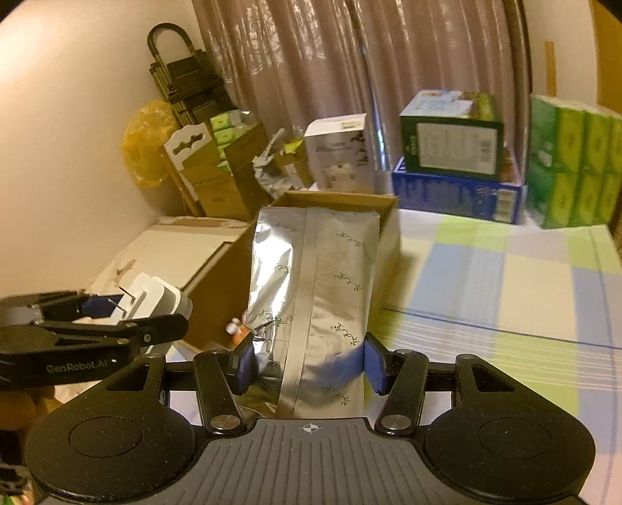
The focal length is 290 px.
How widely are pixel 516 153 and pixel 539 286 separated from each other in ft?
3.886

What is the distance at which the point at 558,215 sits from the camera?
42.2cm

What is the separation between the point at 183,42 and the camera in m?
1.366

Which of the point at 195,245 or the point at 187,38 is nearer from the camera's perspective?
the point at 195,245

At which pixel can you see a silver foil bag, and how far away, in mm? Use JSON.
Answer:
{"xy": [319, 287], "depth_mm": 135}

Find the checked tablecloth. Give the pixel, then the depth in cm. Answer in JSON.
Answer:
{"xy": [505, 280], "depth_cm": 40.2}

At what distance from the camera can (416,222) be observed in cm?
55.9

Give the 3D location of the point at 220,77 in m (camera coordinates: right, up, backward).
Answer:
(-0.619, 1.322, -1.620)

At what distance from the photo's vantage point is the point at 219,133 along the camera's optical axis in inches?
53.18

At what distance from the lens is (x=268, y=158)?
118.3 cm

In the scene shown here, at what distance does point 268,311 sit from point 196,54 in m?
2.101

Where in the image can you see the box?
[334, 202]

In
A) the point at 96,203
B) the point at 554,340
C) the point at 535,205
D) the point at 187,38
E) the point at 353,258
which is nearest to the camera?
the point at 353,258

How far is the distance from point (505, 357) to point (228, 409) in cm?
38.7

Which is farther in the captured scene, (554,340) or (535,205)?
(535,205)

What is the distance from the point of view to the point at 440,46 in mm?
979

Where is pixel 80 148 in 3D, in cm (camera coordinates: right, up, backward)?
(-119.2, 62.7, -105.4)

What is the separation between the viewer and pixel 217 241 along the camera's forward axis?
1.204 m

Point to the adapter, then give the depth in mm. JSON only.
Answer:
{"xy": [155, 297], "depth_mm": 172}

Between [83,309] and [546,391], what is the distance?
499mm

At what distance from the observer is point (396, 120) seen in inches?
53.94
